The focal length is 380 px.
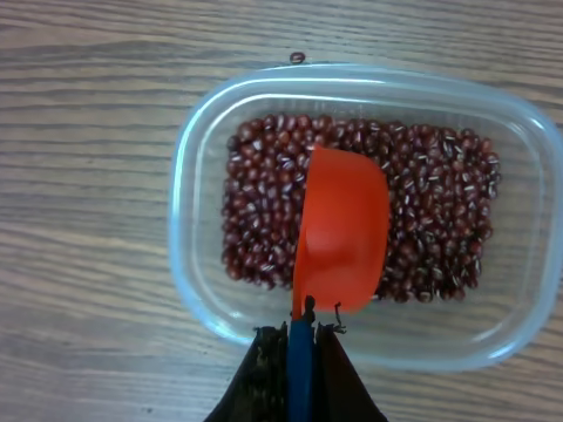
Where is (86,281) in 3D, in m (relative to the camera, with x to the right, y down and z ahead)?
(-0.123, 0.045, 0.250)

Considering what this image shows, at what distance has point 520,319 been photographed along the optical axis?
0.714ft

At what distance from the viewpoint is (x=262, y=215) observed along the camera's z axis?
0.19 m

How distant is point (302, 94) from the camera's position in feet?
0.50

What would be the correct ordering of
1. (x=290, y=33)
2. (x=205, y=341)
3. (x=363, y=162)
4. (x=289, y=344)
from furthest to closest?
(x=205, y=341)
(x=290, y=33)
(x=363, y=162)
(x=289, y=344)

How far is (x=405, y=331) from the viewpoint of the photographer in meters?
0.23

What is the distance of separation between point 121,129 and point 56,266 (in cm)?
9.8

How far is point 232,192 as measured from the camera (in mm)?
187

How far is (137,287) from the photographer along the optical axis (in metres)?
0.25

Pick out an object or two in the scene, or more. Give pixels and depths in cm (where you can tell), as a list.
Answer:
- orange scoop (340, 229): 11.9 cm
- clear tub (547, 235)
- beans (441, 211): 18.6 cm

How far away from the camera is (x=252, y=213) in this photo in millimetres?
188

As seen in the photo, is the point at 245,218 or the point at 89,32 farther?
the point at 89,32

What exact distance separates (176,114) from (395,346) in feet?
0.63

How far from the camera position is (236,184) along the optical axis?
18.6cm

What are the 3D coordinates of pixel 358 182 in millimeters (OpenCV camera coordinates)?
(26, -10, 125)

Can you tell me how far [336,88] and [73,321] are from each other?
0.22 metres

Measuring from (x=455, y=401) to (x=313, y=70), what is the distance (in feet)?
0.71
